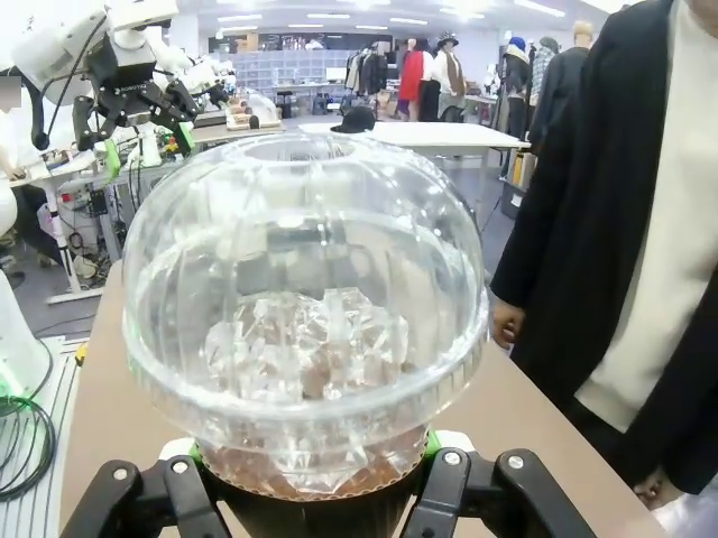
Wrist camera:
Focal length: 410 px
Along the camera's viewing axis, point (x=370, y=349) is 0.08 meters out.
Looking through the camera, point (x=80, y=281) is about 2.26 meters away.
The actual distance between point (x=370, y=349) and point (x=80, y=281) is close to 2.86 meters.
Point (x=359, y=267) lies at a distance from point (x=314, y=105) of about 5.70 meters.
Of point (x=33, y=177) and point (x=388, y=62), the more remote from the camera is point (x=388, y=62).
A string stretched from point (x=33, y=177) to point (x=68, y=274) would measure 0.70 meters.
